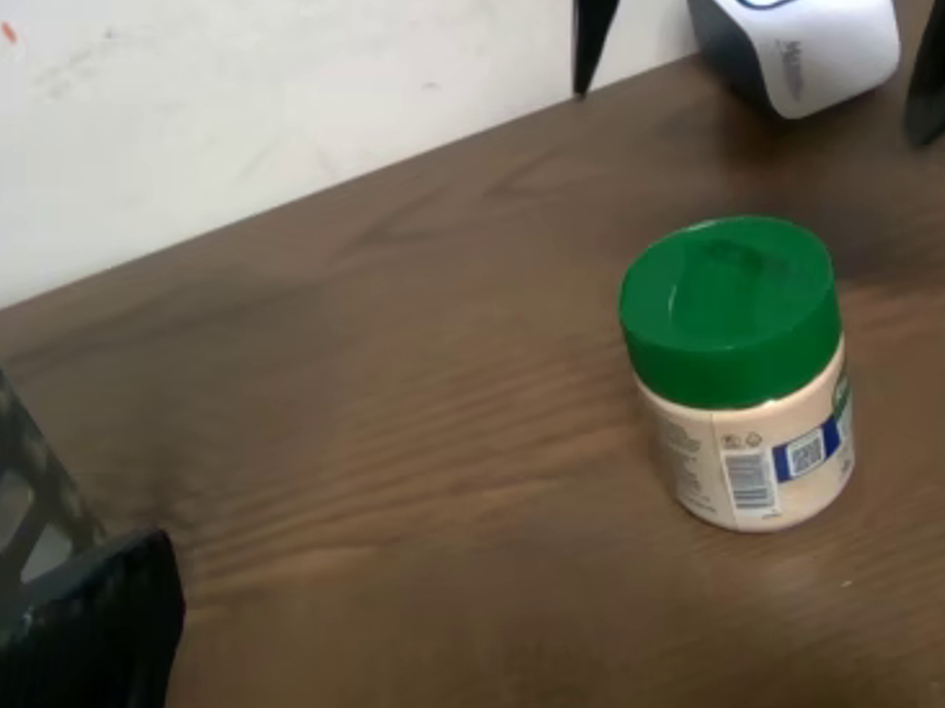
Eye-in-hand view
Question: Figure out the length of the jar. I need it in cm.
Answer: 10.0 cm.

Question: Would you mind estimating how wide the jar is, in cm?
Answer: 6.1 cm.

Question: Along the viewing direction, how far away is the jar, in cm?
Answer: 24.4 cm.

